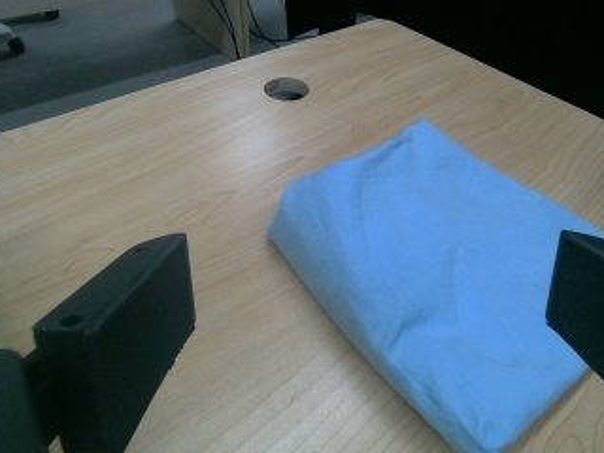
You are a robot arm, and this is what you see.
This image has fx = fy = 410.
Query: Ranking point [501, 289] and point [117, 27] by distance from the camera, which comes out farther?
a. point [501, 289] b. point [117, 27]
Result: b
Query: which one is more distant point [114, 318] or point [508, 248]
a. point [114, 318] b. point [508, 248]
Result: b
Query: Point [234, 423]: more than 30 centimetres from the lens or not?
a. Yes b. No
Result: b
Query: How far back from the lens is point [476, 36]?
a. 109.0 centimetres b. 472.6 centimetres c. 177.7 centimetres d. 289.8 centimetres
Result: a
